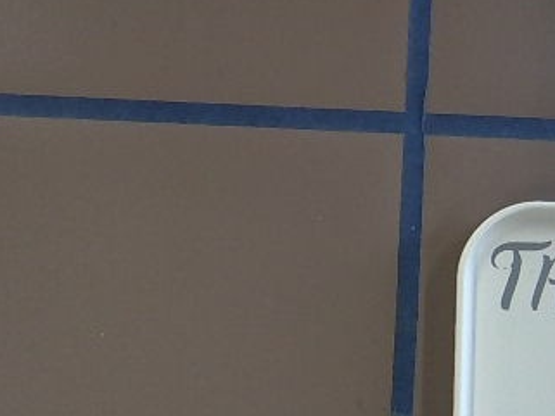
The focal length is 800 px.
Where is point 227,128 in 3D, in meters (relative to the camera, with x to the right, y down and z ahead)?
(-0.023, -0.036, 0.365)

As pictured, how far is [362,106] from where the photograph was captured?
36.6 cm

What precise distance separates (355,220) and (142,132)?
0.340 feet

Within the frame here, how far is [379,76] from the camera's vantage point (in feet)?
1.204

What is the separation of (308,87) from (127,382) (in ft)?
0.512

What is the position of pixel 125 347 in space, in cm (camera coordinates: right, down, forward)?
(-6.8, 6.3, 35.8)

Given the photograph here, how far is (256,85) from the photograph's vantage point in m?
0.366

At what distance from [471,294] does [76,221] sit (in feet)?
0.589

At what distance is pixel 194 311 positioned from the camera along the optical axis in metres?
0.359

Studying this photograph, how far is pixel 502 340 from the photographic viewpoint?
0.358 m

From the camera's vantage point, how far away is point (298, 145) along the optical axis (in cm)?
36.5

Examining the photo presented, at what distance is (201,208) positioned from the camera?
1.189 ft

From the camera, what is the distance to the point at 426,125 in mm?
366

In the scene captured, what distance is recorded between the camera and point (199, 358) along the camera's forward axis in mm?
358

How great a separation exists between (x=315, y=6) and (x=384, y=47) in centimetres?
3.6

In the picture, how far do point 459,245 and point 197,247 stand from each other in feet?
0.385

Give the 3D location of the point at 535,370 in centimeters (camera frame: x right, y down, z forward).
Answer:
(11.5, 7.3, 35.8)

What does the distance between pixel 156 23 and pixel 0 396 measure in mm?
182
